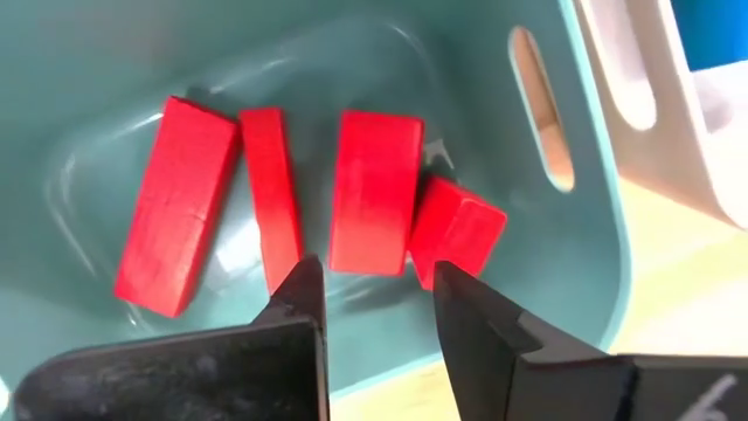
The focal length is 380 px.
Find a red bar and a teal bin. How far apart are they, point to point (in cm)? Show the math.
Red bar: pixel (195, 147), depth ≈ 14.7 cm
Teal bin: pixel (318, 57), depth ≈ 15.4 cm
Difference across the image ≈ 6.0 cm
Depth difference = 15.4 − 14.7 = 0.7 cm
Distance = √(difference across the image² + depth difference²) = √(6.0² + 0.7²) = 6.0 cm
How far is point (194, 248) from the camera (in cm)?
15.5
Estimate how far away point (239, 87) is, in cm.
15.5
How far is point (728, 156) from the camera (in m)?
0.169
